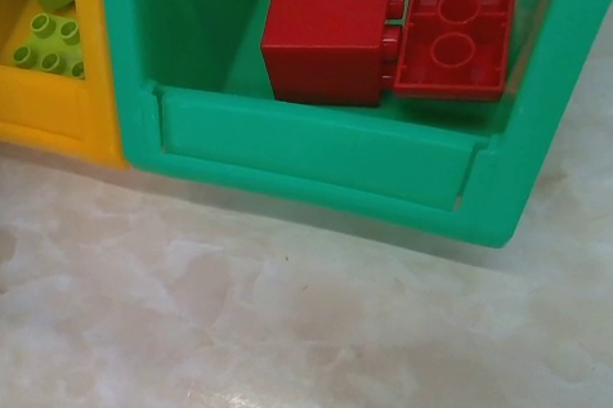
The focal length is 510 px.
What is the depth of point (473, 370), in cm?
15.3
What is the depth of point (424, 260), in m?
0.166
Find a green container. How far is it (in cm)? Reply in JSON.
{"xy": [450, 169], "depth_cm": 13.1}
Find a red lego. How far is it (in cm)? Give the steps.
Pixel: (330, 40)
Edges: (263, 36), (399, 36)
Size in pixels = 399 - 263 = 136 px
True size ≈ 4.3 cm
Distance = focal length * true size / size in pixels = 510 * 4.3 / 136 = 16.1 cm
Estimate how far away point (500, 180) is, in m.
0.125
